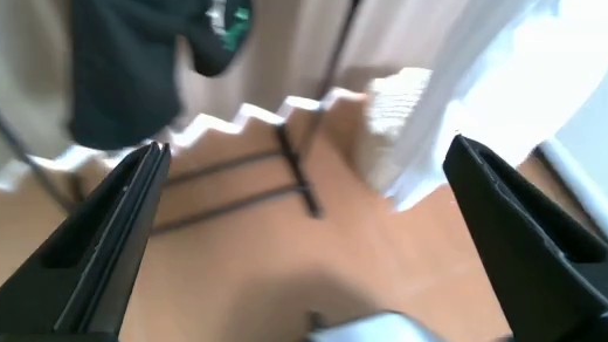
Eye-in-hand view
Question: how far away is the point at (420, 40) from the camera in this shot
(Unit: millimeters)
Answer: 1514 mm

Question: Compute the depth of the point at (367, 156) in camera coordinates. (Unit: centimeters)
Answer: 140.8 cm

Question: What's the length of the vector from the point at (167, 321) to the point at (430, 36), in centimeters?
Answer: 138.8 cm

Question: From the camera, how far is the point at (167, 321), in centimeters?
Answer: 113.6 cm

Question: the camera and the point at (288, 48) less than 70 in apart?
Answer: yes

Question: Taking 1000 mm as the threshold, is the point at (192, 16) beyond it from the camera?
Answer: no

